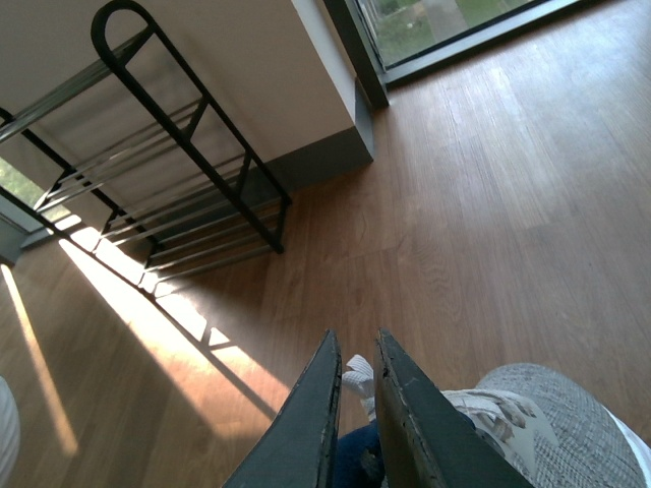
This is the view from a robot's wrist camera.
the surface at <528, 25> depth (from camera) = 104.9 centimeters
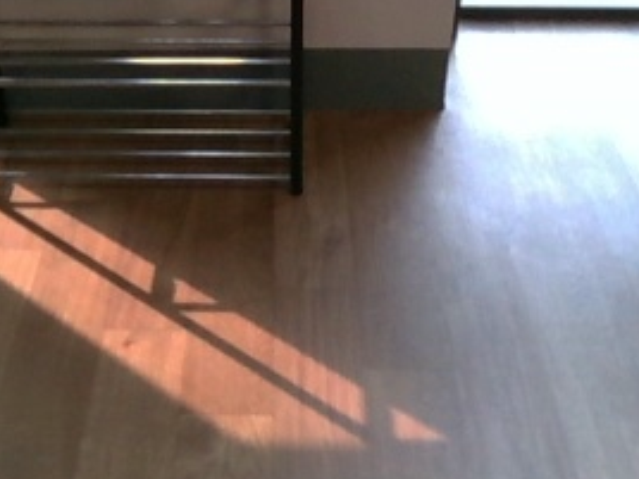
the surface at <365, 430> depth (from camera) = 103.5 centimeters
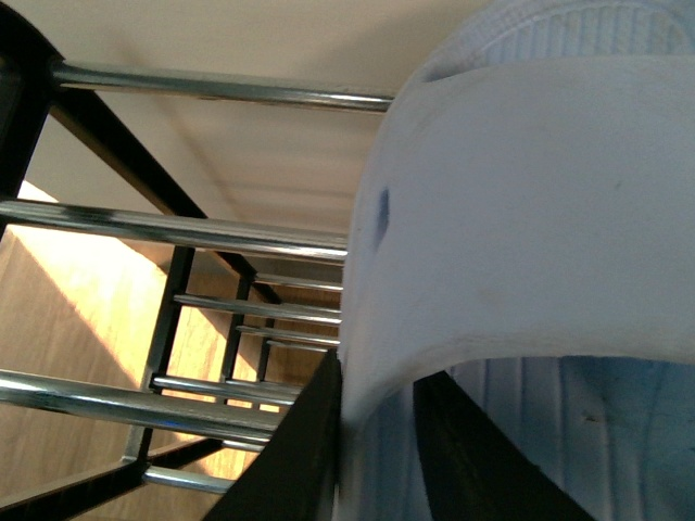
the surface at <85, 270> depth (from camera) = 70.5 centimeters
